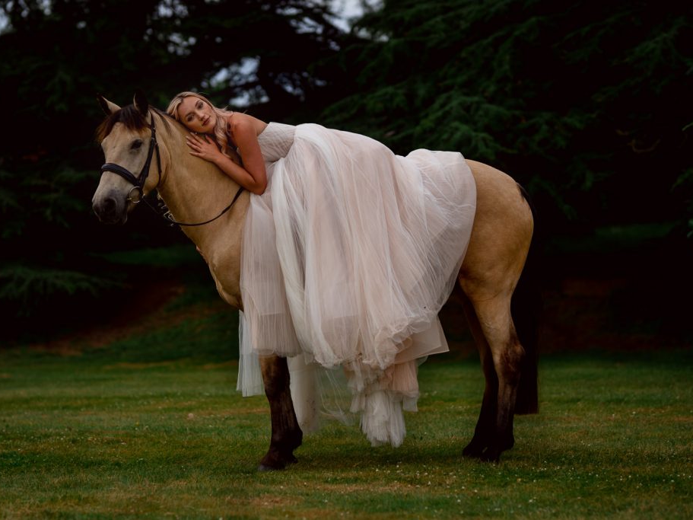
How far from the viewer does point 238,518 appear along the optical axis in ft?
16.6

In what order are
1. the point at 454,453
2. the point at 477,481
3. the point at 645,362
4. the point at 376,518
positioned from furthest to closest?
the point at 645,362 > the point at 454,453 > the point at 477,481 > the point at 376,518

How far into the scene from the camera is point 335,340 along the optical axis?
627cm

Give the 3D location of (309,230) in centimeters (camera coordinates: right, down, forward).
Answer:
(-28, -23, 649)

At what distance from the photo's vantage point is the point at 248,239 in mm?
6574

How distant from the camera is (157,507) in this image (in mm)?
5397

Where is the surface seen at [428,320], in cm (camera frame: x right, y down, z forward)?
(64, 47, 645)

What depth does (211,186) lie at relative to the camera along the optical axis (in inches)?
269

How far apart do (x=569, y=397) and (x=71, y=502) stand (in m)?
7.69

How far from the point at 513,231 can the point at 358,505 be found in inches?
111

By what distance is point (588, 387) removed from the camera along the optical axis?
12746 millimetres

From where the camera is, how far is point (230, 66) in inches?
954

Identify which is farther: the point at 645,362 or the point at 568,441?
the point at 645,362

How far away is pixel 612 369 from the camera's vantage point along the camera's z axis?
15478 mm

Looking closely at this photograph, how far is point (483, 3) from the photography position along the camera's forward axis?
62.4 ft

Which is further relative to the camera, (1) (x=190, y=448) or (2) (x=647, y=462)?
(1) (x=190, y=448)

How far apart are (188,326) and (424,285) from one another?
17412mm

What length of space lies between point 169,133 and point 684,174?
1206 centimetres

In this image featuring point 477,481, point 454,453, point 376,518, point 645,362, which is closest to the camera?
point 376,518

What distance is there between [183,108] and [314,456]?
3208 mm

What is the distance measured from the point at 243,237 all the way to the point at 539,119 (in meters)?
12.2

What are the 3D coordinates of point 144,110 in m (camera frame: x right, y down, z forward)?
(-1.57, -1.17, 6.51)

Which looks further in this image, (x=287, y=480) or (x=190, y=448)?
(x=190, y=448)
